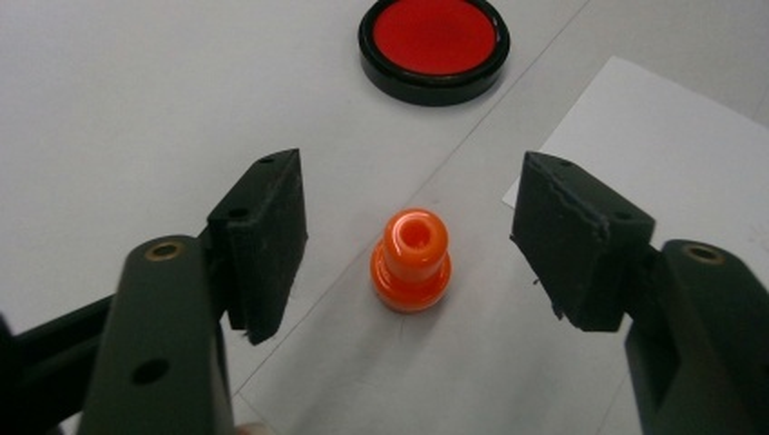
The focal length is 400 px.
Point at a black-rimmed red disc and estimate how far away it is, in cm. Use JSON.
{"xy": [434, 42], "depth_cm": 17.5}
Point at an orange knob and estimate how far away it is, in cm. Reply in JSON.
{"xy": [408, 256], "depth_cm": 10.7}
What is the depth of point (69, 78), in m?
0.179
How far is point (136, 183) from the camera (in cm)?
15.4
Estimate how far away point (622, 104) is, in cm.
17.5
